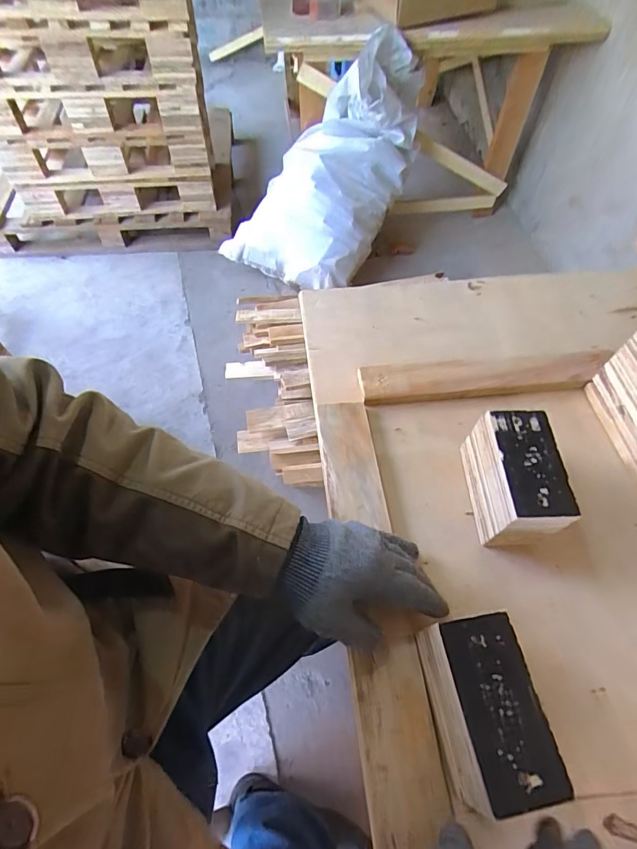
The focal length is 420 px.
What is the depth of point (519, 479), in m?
0.407
